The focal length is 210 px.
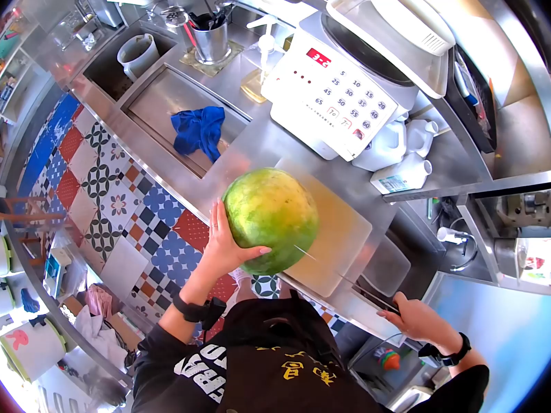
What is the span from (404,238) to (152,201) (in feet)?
5.306

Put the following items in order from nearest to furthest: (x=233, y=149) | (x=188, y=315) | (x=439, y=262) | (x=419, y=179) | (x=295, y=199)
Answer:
(x=188, y=315) → (x=295, y=199) → (x=419, y=179) → (x=233, y=149) → (x=439, y=262)

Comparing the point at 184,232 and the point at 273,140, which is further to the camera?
the point at 184,232

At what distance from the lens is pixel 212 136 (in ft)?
2.050

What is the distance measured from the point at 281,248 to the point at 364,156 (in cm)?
40.0

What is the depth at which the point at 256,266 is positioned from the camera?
1.322 ft

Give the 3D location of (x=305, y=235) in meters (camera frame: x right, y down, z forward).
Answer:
(0.062, 0.059, 0.430)

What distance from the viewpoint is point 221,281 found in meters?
1.426

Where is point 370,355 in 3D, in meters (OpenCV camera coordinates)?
(0.829, 1.289, 1.349)

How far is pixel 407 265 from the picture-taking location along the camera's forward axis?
2.947 ft

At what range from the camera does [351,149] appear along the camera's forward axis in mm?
325

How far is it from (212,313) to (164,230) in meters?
1.211

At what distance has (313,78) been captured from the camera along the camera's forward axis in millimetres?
290

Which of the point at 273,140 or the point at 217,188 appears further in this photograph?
the point at 273,140

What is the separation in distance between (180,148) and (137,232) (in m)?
1.081

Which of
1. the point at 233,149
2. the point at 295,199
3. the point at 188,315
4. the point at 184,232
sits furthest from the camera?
the point at 184,232

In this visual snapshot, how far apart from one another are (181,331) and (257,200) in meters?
0.284

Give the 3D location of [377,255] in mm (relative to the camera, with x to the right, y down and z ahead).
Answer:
(471, 231, 883)

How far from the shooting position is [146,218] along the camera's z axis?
1.342 m

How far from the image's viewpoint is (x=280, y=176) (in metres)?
0.432

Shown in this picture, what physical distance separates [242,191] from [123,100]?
2.124ft

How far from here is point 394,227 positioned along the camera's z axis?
0.933 metres

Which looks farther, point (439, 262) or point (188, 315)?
point (439, 262)
